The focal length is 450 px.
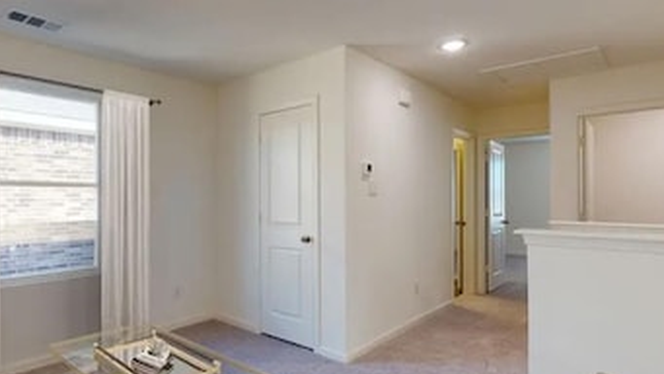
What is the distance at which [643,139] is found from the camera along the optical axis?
5.84 m

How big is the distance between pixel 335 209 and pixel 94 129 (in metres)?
2.12

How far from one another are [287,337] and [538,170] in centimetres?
688

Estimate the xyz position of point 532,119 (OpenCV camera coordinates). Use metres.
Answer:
(2.33, -0.81, 5.92)

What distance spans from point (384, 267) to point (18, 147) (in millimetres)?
3198

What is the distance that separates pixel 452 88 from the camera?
17.2 ft

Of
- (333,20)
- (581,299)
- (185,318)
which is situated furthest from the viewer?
(185,318)

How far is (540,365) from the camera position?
271cm

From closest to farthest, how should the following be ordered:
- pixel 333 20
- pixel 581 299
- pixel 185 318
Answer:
1. pixel 581 299
2. pixel 333 20
3. pixel 185 318

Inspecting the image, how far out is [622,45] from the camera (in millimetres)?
3931

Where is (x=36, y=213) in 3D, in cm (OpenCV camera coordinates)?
(-230, 20, 316)

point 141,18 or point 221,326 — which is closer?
point 141,18

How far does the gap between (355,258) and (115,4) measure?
2556 mm

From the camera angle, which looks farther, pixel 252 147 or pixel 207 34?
pixel 252 147

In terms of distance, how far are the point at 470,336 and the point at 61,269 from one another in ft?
12.0

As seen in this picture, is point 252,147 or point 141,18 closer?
point 141,18

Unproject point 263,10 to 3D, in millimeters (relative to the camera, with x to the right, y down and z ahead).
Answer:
(-464, -1126, 2867)

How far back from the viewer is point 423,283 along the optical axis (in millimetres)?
4974

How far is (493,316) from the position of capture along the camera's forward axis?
515 centimetres

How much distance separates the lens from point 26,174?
10.2ft

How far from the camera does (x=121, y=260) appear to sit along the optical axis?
11.5ft

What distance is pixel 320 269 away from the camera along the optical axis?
12.5ft

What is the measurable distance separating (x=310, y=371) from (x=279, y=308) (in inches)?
32.5
